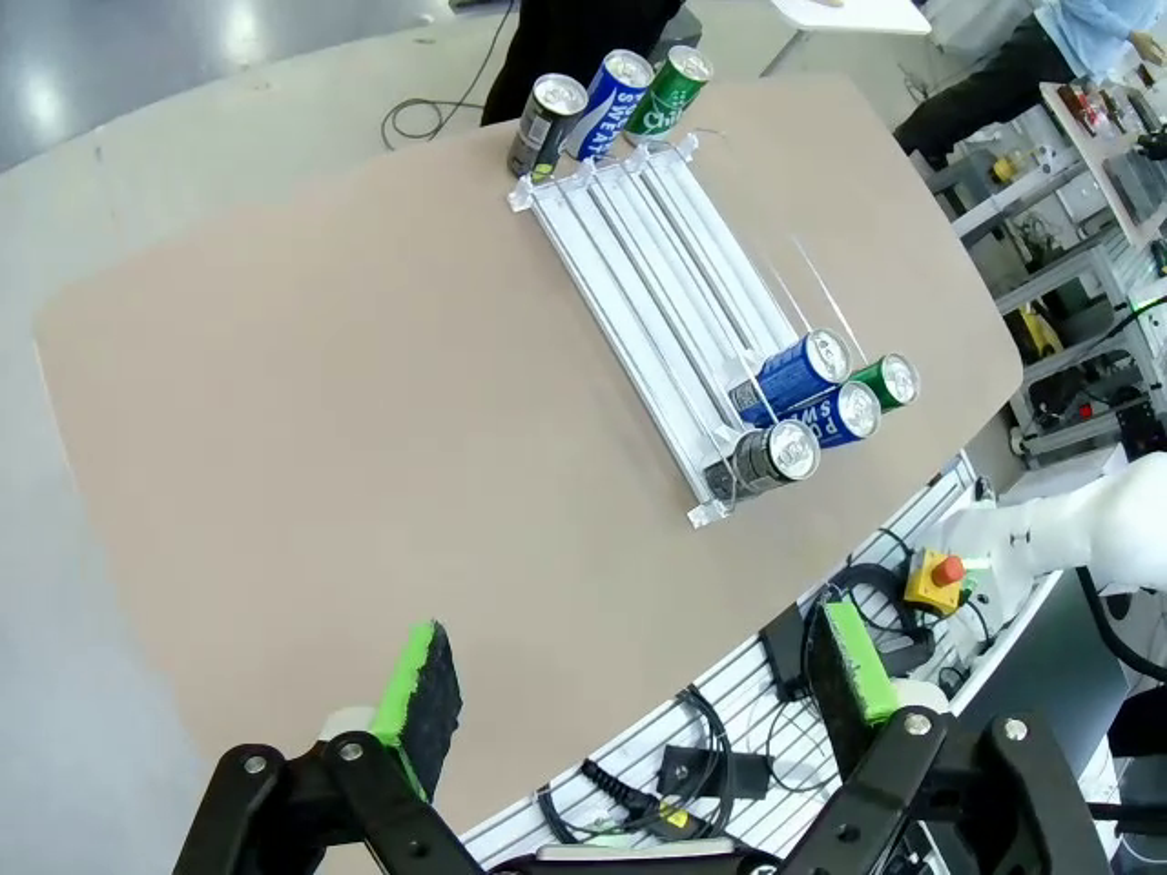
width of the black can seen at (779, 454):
5.2 cm
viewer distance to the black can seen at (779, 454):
52.7 cm
